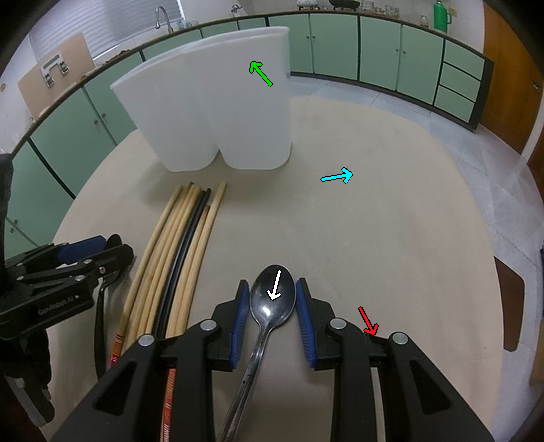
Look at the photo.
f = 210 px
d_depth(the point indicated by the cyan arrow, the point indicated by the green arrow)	7.6 cm.
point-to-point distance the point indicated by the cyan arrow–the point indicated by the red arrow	13.2 cm.
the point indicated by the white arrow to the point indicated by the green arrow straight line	14.6 cm.
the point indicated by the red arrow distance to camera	10.4 cm.
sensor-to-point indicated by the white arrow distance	12.2 cm.
